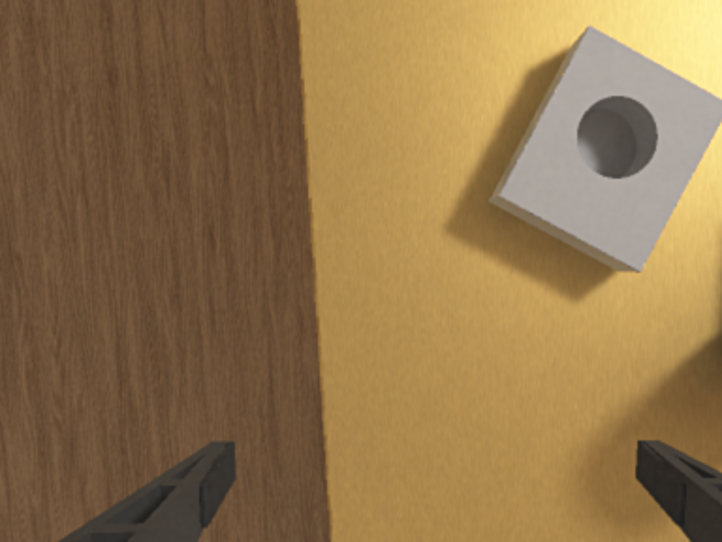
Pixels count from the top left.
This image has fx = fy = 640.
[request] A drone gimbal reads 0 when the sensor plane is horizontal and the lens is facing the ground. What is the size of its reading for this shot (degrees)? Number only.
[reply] 2
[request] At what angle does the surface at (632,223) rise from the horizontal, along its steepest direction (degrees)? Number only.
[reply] 0
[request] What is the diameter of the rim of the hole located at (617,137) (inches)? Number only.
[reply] 1.8
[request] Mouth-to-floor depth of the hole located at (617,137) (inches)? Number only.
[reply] 1.2
